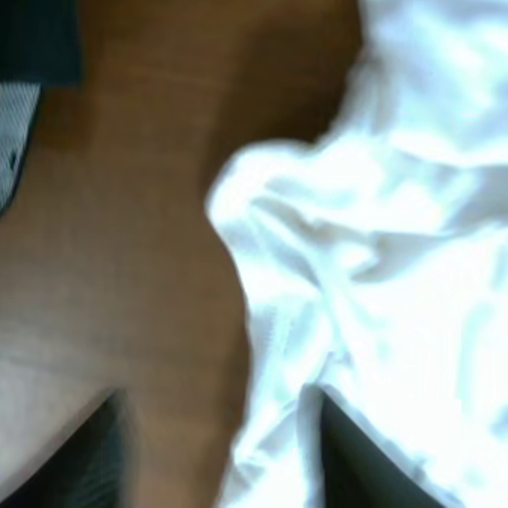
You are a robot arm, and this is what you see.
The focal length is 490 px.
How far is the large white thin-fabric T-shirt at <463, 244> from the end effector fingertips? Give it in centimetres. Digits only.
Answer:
19.1
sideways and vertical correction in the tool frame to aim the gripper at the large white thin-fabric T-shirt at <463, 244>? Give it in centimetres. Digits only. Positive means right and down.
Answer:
(12.0, 3.6)
